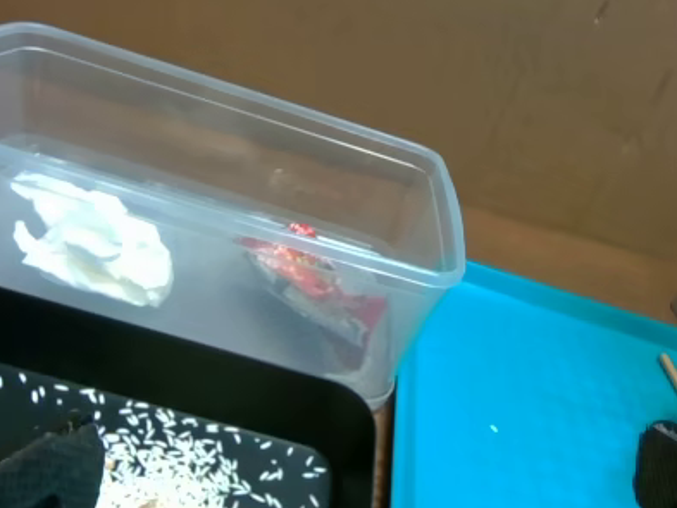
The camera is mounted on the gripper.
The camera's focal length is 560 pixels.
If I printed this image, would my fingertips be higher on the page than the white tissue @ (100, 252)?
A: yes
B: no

B

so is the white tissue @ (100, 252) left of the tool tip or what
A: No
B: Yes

B

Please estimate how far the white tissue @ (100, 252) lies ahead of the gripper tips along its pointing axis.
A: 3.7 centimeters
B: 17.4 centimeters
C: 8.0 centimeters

B

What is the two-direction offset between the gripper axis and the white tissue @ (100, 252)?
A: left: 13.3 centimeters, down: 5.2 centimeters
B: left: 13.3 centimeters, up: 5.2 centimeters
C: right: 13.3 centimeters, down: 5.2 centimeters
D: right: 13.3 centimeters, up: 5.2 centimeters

A

